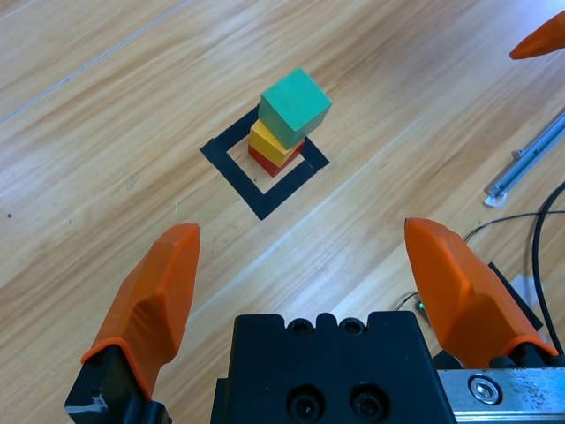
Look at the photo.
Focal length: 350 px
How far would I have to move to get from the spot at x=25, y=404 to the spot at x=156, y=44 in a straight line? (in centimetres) 38.7 centimetres
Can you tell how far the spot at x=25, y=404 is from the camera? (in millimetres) 315 millimetres
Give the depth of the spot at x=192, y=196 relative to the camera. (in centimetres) 36.6 centimetres
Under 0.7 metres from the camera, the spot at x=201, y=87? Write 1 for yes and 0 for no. 1
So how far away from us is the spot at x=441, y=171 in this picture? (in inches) 15.8 inches
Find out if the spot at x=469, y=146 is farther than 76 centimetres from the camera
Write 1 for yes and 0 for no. 0
